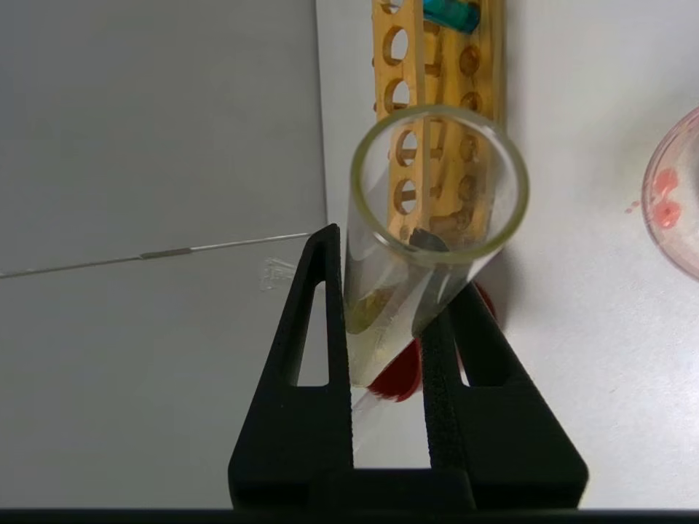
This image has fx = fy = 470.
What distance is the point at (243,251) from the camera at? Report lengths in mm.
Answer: Roughly 456 millimeters.
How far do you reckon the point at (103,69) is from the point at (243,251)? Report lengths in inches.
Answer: The distance is about 7.6 inches.
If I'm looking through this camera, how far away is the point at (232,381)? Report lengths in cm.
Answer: The depth is 46.7 centimeters.
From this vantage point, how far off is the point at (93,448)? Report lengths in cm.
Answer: Depth: 39.3 centimeters.
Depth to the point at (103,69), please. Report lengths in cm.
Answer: 36.3 centimeters or so.
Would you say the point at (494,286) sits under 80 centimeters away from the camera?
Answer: Yes.
